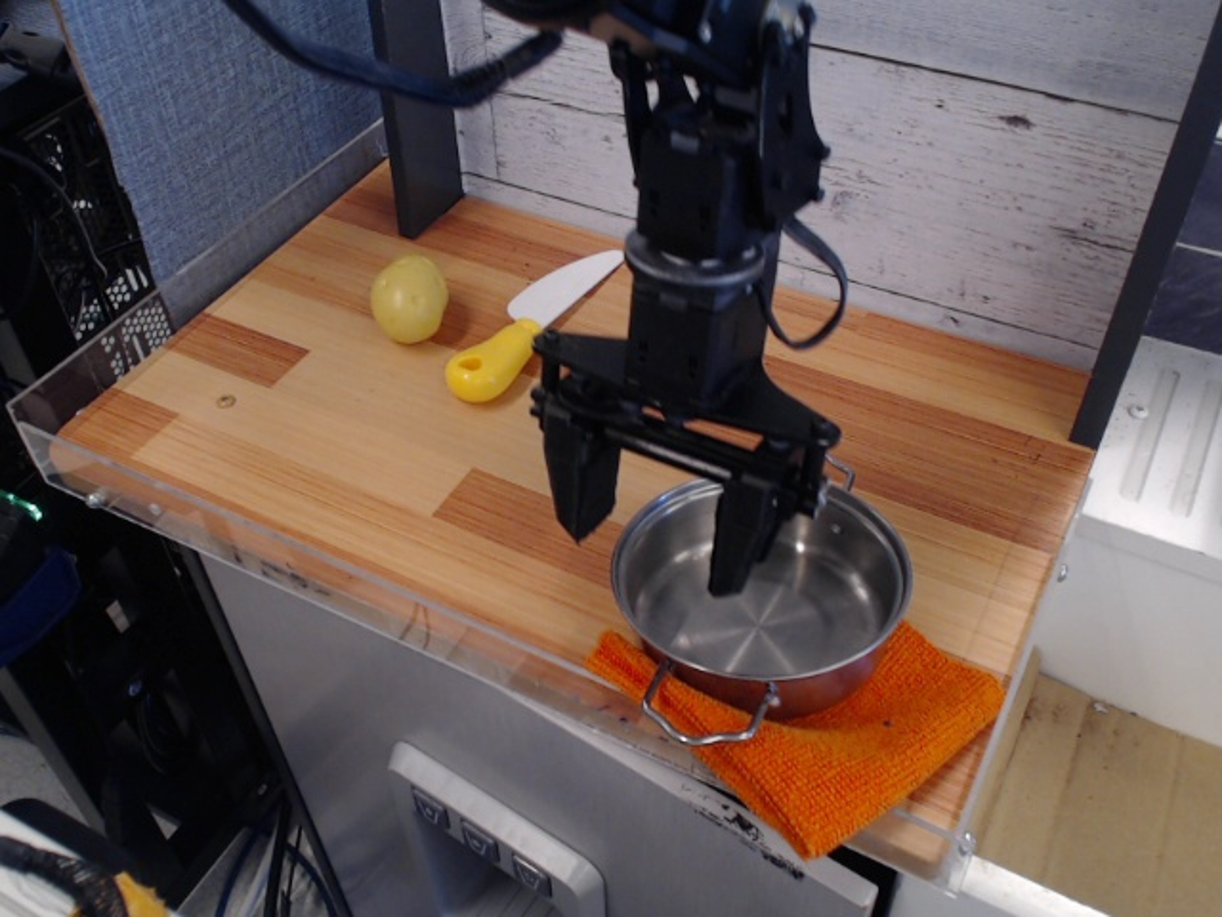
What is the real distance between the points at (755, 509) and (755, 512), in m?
0.001
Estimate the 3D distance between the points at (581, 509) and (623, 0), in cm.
18.5
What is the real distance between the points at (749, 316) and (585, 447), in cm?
6.8
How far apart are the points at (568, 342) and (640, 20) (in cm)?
13.6
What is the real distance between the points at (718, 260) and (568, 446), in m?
0.086
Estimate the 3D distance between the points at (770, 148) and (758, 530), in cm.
11.4
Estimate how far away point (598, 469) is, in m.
0.387
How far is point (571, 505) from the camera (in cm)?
38.4
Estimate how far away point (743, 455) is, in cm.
35.5
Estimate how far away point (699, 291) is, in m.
0.315
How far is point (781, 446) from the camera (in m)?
0.348
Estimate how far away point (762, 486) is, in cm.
34.0
